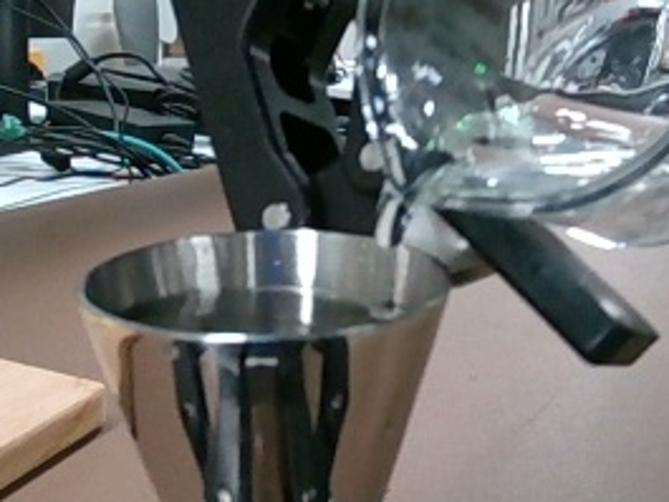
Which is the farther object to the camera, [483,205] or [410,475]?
[410,475]

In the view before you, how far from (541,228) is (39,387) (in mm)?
302

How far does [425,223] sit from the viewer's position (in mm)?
159

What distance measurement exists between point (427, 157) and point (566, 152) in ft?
0.072

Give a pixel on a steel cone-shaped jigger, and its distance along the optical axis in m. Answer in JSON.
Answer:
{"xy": [261, 399], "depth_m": 0.102}

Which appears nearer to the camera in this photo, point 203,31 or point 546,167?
point 546,167

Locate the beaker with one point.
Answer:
(564, 34)

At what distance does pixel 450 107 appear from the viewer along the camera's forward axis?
155 mm

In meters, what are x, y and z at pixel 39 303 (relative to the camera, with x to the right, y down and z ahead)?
(-0.168, 0.030, 0.557)

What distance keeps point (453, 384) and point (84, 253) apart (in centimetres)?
29.2

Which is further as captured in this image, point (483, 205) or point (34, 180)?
point (34, 180)

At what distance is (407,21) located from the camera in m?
0.157

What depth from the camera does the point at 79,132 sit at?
103.5cm

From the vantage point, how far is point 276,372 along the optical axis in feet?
0.332

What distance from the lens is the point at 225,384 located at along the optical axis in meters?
0.102

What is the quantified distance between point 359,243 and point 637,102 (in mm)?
46

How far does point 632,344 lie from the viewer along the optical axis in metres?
0.150

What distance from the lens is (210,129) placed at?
20.0cm

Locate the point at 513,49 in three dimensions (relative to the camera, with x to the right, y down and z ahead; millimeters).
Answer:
(28, -31, 153)
